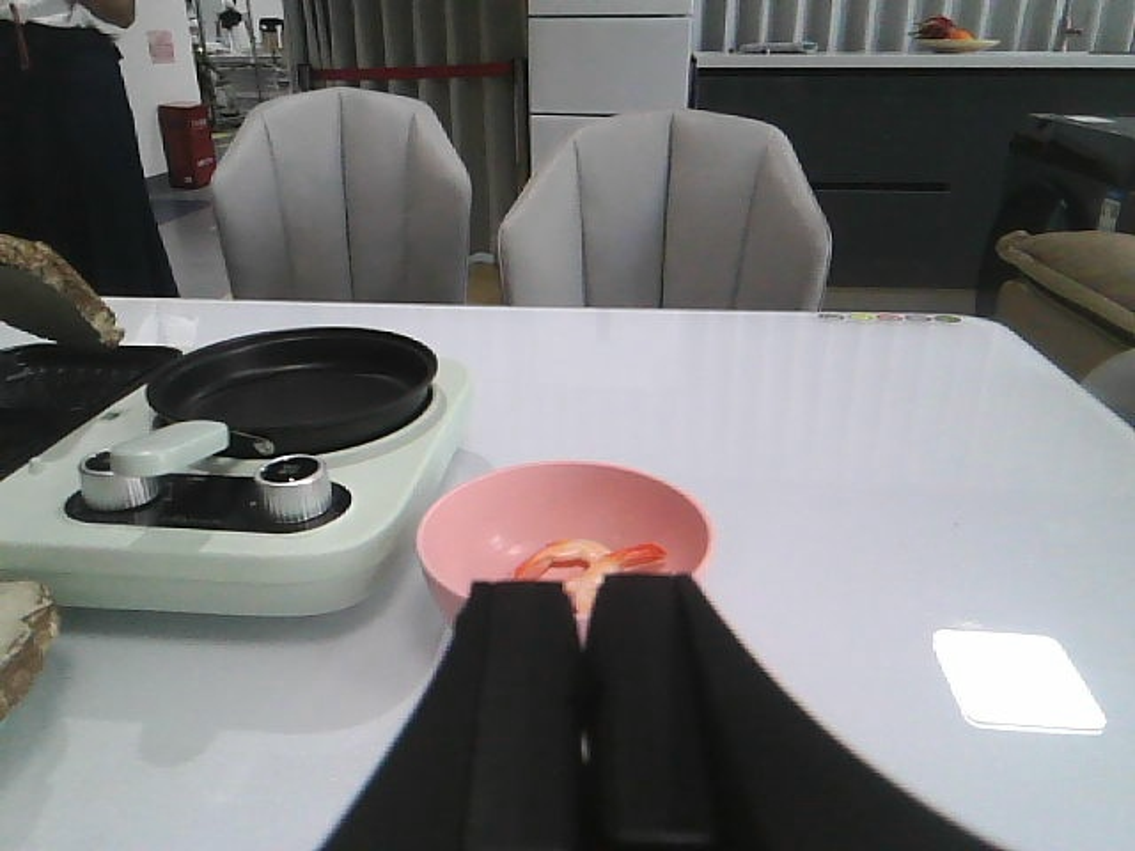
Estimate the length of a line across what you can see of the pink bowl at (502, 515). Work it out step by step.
Real span: about 13.4 cm
Edges: (418, 555), (697, 503)
Span in the image = sqrt((697 - 418)^2 + (555 - 503)^2) = 284 px
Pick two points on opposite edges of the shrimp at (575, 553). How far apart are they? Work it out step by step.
Real span: about 4.5 cm
Edges: (519, 565), (606, 547)
Span in the image = sqrt((606 - 519)^2 + (565 - 547)^2) = 89 px
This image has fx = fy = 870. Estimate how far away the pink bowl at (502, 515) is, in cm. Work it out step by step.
Depth = focal length * real span / span in the image = 870 * 13.4 / 284 = 41.0 cm
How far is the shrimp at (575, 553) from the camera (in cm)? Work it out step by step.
Depth = focal length * real span / span in the image = 870 * 4.5 / 89 = 44.0 cm
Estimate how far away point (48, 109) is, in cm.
203.7
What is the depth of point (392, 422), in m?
0.479
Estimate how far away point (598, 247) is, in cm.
134.1
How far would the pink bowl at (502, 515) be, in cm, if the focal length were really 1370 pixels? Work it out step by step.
Depth = focal length * real span / span in the image = 1370 * 13.4 / 284 = 64.6 cm
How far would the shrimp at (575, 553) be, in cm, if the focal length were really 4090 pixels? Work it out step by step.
Depth = focal length * real span / span in the image = 4090 * 4.5 / 89 = 206.8 cm
